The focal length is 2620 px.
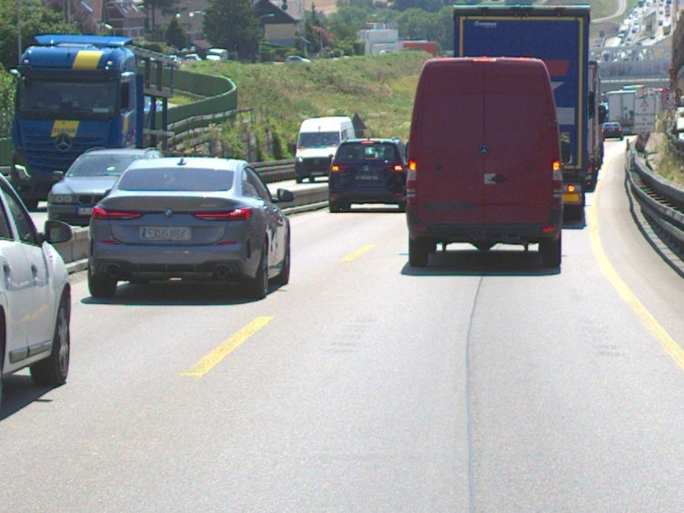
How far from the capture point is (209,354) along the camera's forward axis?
65.1 ft

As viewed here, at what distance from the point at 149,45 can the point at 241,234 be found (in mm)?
35502

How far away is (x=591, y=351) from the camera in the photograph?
2008 cm

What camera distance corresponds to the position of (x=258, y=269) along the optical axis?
84.4 feet

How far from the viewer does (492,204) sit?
3195 cm

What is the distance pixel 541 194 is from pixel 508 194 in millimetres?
411

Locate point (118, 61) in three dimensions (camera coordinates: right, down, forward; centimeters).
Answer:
(-502, -436, 5925)

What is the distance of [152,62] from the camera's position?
5963cm

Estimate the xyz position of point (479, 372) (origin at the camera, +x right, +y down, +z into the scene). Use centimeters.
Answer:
(96, 81, 1832)

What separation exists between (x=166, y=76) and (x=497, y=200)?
3052 centimetres

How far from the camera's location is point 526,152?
105 feet

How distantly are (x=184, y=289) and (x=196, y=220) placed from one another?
2.55 metres

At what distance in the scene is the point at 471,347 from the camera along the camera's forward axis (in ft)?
67.6

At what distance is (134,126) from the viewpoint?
59.0m

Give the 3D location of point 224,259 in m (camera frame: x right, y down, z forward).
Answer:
(-1.14, 0.03, 25.50)

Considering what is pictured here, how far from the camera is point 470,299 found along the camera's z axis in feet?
88.1

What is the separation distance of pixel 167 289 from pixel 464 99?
5.52 metres
